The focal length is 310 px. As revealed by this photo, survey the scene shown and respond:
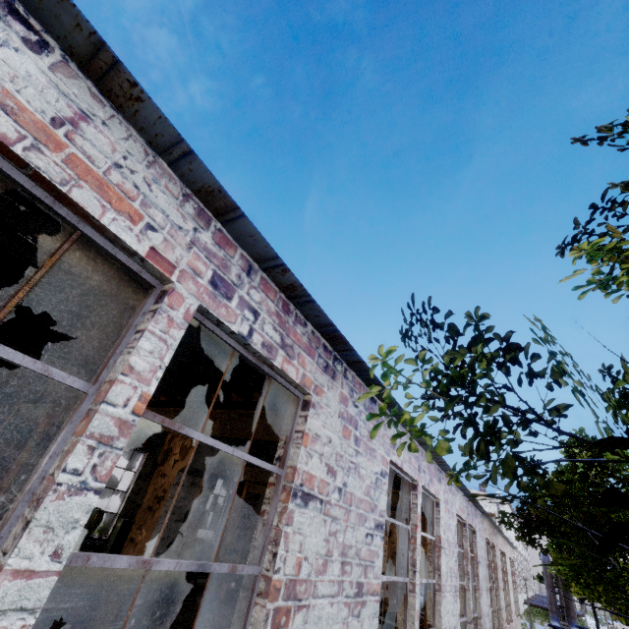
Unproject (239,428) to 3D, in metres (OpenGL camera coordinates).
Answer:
(-1.25, -1.89, -5.24)

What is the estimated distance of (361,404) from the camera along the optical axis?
4.55 m

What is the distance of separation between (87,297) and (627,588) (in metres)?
14.2

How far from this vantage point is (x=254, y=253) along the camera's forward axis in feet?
9.41

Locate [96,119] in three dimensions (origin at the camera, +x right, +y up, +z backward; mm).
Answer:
(-1320, 1183, -1907)

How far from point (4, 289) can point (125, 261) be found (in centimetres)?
290

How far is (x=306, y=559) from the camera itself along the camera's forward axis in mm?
3029

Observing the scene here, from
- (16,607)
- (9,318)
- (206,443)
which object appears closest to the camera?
(16,607)

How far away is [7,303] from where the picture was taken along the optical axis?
13.2ft

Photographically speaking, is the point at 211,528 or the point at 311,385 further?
the point at 211,528

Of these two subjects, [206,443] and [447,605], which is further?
[447,605]

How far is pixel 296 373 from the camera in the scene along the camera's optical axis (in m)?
3.30

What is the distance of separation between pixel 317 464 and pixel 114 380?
2.35 m

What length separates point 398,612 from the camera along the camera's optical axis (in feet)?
17.6

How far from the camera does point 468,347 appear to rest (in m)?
3.71

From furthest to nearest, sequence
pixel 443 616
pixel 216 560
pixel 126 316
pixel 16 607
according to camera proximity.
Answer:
pixel 216 560 → pixel 443 616 → pixel 126 316 → pixel 16 607

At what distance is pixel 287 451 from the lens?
10.5ft

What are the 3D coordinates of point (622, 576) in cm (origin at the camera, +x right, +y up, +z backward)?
(731, -621, -746)

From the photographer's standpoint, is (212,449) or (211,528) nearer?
(212,449)

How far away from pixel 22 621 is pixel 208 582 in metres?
17.4

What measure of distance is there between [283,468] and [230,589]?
15.9m

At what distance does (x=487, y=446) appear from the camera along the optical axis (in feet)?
10.1

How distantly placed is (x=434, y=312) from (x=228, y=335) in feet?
6.74
